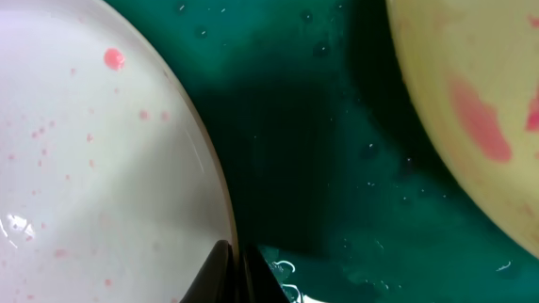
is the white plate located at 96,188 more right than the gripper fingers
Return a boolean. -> False
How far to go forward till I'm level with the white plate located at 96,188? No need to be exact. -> 1 in
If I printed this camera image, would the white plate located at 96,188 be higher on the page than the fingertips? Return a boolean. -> True
